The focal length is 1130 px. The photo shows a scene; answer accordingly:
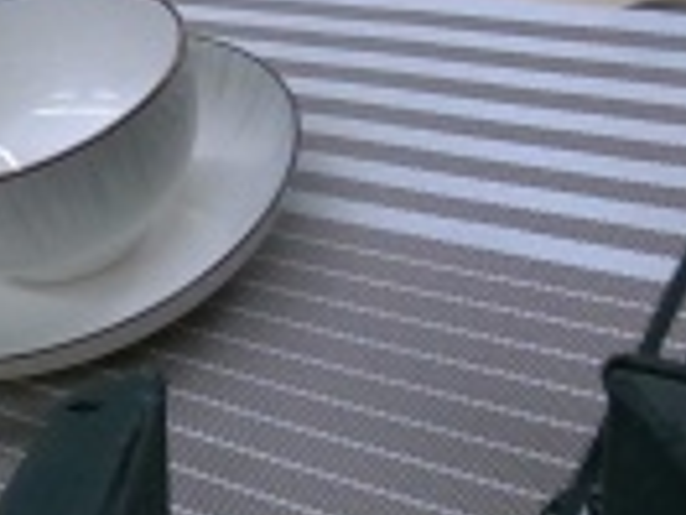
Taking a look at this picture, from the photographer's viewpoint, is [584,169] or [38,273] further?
[584,169]

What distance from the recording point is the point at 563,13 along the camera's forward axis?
47.7cm

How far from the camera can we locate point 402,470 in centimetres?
31.2

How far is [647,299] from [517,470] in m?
0.076

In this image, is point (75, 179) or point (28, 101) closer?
point (75, 179)

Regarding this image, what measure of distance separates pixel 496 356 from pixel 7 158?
18.3 cm

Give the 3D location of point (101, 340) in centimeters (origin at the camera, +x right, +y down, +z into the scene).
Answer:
(-7.2, 2.5, 33.3)

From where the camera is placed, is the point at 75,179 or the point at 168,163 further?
the point at 168,163

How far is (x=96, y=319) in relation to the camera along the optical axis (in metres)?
0.367

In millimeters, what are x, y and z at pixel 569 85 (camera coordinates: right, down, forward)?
(84, -63, 438)

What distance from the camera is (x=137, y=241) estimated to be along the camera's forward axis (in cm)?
39.7

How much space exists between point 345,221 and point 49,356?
0.119 meters

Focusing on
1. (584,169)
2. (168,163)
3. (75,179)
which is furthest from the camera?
(584,169)

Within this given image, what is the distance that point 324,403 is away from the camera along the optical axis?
33.6 cm

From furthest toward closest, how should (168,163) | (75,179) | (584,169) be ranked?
(584,169) > (168,163) > (75,179)

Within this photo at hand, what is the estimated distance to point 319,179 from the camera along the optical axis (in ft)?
1.382

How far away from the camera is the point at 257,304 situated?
37.4cm

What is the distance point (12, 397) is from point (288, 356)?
92 millimetres

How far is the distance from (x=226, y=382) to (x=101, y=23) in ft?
0.464

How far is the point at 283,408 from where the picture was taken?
33.8cm

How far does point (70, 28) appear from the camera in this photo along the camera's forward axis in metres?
0.410

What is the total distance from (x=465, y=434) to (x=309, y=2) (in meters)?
0.265

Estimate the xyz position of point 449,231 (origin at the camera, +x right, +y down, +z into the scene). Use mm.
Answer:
(35, -8, 387)
